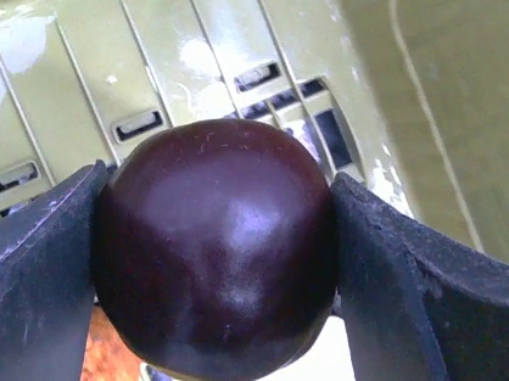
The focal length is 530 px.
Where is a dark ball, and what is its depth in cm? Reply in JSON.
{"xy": [213, 251], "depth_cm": 10.7}
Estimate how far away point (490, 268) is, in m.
0.079
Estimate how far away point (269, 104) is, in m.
0.266
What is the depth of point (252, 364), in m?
0.111
